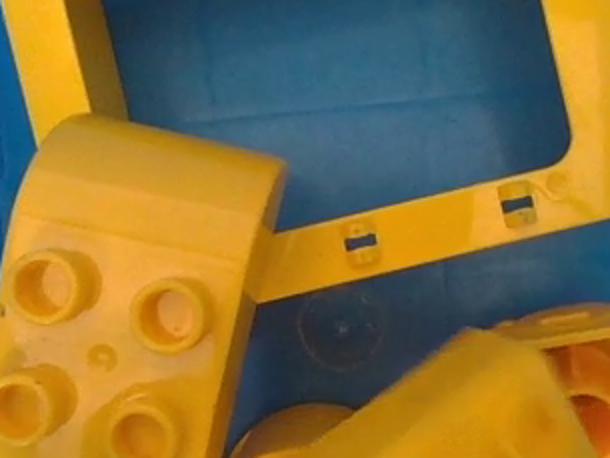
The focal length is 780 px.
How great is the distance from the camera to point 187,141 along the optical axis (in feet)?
0.374

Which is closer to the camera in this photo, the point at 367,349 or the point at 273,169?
the point at 273,169

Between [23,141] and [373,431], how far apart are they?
0.091 metres

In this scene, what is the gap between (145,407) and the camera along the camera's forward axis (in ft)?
0.330

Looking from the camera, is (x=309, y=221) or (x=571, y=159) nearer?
(x=571, y=159)

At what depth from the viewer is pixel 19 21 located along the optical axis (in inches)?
4.82

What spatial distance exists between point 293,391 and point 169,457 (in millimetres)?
52

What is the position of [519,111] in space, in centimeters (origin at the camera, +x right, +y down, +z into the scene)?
(4.0, -2.2, 14.3)

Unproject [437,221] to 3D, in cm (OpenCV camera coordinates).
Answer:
(2.0, -0.1, 11.9)

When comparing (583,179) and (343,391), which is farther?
(343,391)

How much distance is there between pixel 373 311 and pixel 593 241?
0.143ft

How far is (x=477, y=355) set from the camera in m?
0.106

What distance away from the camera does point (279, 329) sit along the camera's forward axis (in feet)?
0.494

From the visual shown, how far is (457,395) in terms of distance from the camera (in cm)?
10.1

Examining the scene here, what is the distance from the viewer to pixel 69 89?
0.123 meters

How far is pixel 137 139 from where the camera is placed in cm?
11.2

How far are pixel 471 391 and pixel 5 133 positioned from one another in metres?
0.102

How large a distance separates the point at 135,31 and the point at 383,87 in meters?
0.048

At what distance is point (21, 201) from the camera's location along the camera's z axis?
106mm

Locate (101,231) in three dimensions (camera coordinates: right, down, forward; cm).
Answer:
(-2.6, 0.0, 10.5)

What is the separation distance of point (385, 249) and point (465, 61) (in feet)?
0.149
